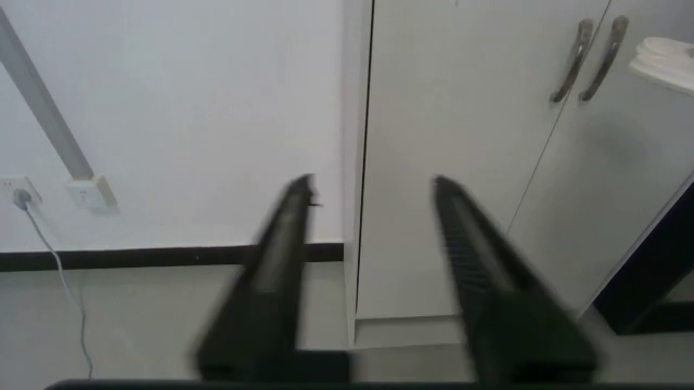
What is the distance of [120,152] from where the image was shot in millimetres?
694

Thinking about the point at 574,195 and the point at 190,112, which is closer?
the point at 574,195

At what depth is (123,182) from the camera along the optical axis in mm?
738

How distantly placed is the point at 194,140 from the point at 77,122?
0.206m

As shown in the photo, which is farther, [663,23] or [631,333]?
[631,333]

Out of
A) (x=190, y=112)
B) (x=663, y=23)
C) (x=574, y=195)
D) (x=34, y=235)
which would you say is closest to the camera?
(x=663, y=23)

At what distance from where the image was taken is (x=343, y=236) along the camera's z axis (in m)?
0.881

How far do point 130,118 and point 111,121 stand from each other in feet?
0.125

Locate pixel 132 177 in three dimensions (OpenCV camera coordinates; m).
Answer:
(-0.436, -0.045, 0.732)

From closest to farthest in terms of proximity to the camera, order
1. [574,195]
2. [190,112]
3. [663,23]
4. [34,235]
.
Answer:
[663,23] → [574,195] → [190,112] → [34,235]

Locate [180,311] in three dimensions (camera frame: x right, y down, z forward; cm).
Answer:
(-37.7, 26.1, 81.8)

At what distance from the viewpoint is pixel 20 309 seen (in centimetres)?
80.9

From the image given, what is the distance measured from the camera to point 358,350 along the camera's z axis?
0.761 m

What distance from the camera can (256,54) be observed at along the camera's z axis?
1.974ft

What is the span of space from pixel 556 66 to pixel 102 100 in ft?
2.321

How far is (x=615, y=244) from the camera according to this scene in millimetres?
585

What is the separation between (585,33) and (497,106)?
0.106 metres

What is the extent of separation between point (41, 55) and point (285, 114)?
0.402 metres

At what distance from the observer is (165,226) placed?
32.43 inches

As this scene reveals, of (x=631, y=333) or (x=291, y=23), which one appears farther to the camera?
(x=631, y=333)

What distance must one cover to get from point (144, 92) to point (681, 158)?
84.4cm

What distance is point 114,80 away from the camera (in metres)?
0.609

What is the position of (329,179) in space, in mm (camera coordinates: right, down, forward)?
(-31, -43, 771)
